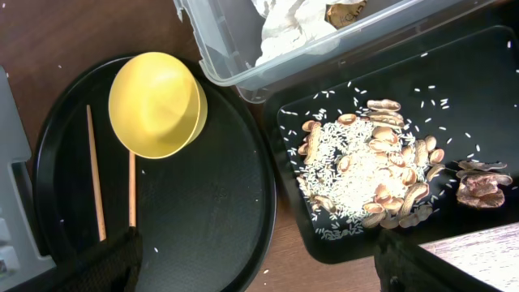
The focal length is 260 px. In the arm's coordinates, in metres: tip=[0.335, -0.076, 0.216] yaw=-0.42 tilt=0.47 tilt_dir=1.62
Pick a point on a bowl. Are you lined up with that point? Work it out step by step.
Bowl: pixel (157, 101)
Going straight down, the gripper lands at: (300, 173)
Offset right in the picture ≈ -0.183 m
Offset up in the picture ≈ 0.089 m
Picture right, in the arm's axes = (cos(yaw), sin(yaw)) = (cos(-0.42), sin(-0.42)) = (0.913, -0.408)
Picture up, in the arm's axes = (-sin(yaw), cos(yaw)) = (0.408, 0.913)
Move = offset right × picture right + offset up × picture up = -0.183 × (0.913, -0.408) + 0.089 × (0.408, 0.913) = (-0.131, 0.156) m
New position = tip + move = (0.335, -0.076) + (-0.131, 0.156) = (0.204, 0.080) m
Length of the move = √((-0.131)² + 0.156²) = 0.204 m
Lined up (within 0.02 m)? 0.204 ≥ 0.02, so no
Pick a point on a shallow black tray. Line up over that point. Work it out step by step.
Shallow black tray: pixel (206, 191)
Going straight down, the gripper lands at: (300, 173)
Offset right in the picture ≈ -0.118 m
Offset up in the picture ≈ -0.027 m
Picture right, in the arm's axes = (cos(yaw), sin(yaw)) = (cos(-0.42), sin(-0.42)) = (0.913, -0.408)
Picture up, in the arm's axes = (-sin(yaw), cos(yaw)) = (0.408, 0.913)
Move = offset right × picture right + offset up × picture up = -0.118 × (0.913, -0.408) + (-0.027) × (0.408, 0.913) = (-0.119, 0.023) m
New position = tip + move = (0.335, -0.076) + (-0.119, 0.023) = (0.216, -0.053) m
Length of the move = √((-0.119)² + 0.023²) = 0.121 m
Lined up before moving (within 0.02 m)? 0.121 ≥ 0.02, so no
